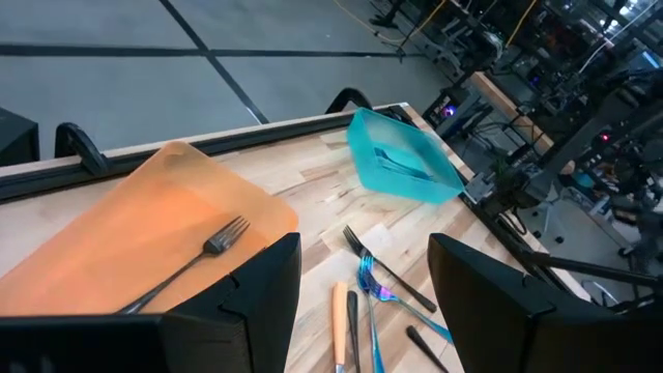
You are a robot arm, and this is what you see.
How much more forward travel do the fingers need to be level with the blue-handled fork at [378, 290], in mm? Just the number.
326
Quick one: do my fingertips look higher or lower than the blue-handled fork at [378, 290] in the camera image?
higher
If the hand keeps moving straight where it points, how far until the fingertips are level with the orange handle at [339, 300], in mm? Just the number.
276
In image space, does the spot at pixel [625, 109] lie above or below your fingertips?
above
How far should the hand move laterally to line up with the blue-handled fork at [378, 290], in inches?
right 2.1
